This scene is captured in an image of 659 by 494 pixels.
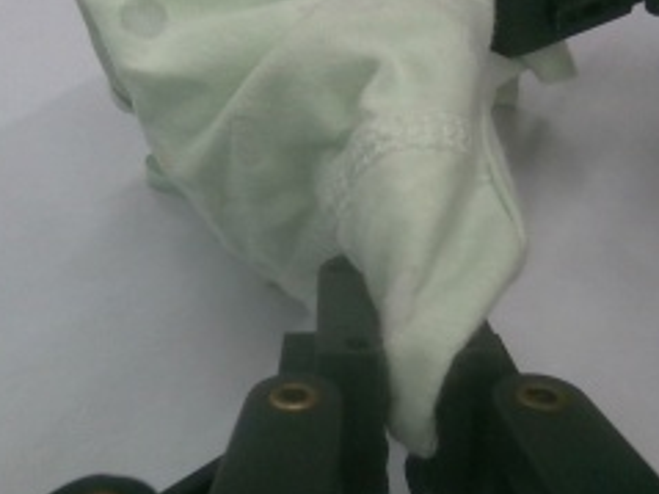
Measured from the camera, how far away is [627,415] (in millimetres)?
159

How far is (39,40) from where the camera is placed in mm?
221

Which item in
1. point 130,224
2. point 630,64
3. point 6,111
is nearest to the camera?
point 130,224

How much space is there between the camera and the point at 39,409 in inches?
5.46

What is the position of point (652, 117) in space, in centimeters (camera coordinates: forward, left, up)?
(24.4, -13.1, 5.2)

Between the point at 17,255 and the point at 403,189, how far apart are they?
127mm

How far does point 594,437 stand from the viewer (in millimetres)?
63

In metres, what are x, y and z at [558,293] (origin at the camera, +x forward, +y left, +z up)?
(0.181, -0.069, -0.014)

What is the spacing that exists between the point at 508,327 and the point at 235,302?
7.7 centimetres

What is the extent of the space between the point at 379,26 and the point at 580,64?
19.8 cm

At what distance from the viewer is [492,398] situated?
0.070m

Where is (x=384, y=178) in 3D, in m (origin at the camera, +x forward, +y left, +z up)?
(0.081, -0.007, 0.009)

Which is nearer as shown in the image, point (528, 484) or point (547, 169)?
point (528, 484)

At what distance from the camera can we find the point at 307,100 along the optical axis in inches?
3.67

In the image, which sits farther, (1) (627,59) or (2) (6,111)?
(1) (627,59)

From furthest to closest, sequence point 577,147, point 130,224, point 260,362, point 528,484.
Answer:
point 577,147
point 130,224
point 260,362
point 528,484

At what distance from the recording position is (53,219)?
0.173 metres

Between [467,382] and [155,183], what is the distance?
13.4 centimetres

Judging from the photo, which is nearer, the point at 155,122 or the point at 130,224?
the point at 155,122

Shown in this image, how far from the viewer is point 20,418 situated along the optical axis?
0.449ft

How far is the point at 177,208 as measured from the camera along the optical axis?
0.594 ft

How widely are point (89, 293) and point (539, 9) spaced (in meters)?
0.140

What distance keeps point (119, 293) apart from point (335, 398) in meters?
0.107
